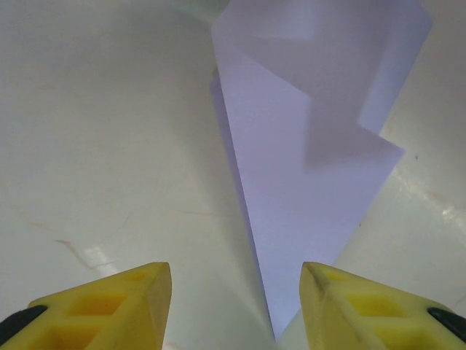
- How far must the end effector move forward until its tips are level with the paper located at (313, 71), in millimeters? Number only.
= 110
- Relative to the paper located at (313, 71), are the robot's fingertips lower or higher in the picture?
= lower
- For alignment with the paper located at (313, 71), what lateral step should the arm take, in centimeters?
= 4.6 right
